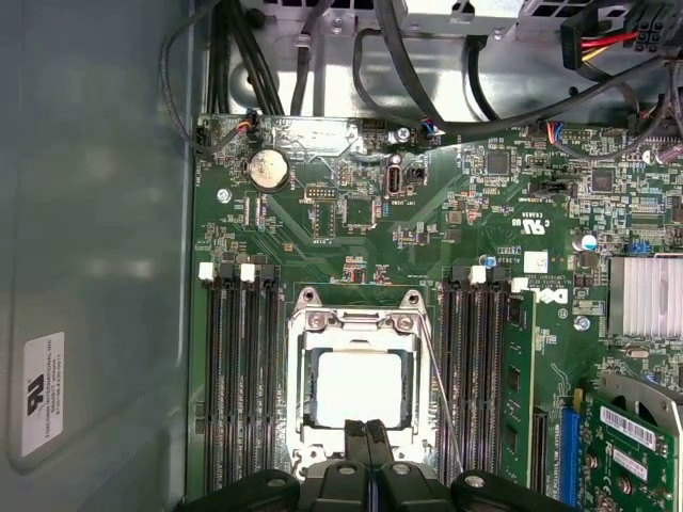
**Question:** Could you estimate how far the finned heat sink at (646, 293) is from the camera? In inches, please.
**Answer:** Around 8.6 inches.

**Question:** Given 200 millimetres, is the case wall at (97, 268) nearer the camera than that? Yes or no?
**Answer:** yes

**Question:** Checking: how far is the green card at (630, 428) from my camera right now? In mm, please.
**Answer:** 179 millimetres, roughly.

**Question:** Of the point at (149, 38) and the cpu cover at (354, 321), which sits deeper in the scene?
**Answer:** The cpu cover at (354, 321) is further.

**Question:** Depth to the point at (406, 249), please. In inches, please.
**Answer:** It's 8.9 inches away.

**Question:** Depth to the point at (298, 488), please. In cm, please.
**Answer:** It's 10.2 centimetres away.

